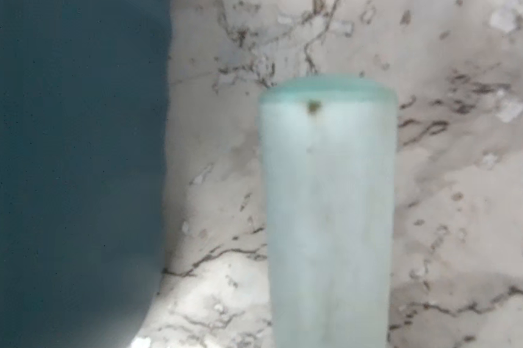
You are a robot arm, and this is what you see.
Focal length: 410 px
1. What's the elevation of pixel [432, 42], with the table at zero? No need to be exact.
Approx. 0 mm.
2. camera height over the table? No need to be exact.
Approx. 103 mm.
